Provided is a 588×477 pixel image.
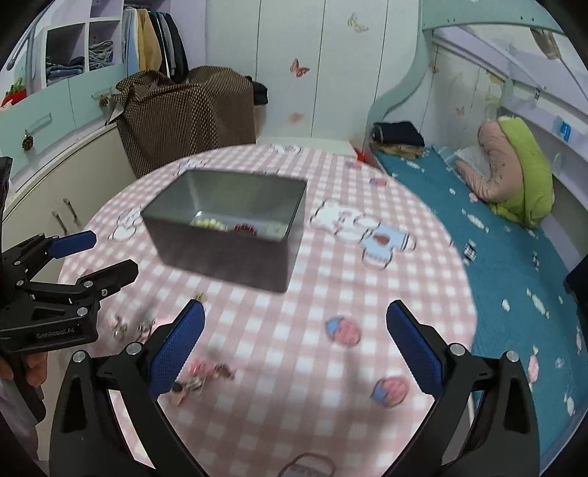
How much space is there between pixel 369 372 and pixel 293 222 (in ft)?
0.440

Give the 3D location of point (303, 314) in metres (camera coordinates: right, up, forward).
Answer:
(0.009, -0.065, 0.188)

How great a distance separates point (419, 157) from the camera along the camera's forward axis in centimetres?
124.9

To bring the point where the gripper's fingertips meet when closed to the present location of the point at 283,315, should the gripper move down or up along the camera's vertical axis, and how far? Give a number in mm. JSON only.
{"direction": "down", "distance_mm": 29}

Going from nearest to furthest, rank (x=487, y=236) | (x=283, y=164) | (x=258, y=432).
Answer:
1. (x=258, y=432)
2. (x=283, y=164)
3. (x=487, y=236)

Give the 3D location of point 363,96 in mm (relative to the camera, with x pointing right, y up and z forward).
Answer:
(462, 943, 1239)

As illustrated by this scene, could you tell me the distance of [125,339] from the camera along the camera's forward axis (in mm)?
151

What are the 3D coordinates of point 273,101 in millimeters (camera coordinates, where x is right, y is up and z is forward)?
(-137, 916, 1306)

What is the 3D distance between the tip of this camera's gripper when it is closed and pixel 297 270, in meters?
0.096

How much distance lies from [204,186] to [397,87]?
1.515 meters

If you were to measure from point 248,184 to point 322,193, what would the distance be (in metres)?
0.132

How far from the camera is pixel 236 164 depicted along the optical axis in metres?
0.399

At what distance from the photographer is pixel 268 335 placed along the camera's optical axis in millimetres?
173

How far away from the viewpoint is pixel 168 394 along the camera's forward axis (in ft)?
0.408

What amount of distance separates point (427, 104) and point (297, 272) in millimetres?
1662

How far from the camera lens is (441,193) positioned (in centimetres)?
94.2

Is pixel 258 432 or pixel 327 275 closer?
pixel 258 432

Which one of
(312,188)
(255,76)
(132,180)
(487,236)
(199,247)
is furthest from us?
(255,76)

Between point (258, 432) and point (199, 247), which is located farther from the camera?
point (199, 247)

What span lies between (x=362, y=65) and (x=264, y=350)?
5.188 feet

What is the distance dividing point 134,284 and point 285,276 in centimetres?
16.6

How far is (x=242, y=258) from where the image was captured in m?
0.178

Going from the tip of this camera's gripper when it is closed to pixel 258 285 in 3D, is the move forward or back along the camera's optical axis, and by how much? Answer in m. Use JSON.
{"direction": "forward", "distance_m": 0.071}

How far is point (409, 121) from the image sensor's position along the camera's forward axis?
1211 mm

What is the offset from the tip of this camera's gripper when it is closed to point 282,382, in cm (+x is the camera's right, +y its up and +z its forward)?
(-0.9, -7.0, 1.4)

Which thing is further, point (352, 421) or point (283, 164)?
point (283, 164)

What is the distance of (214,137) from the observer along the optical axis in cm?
75.4
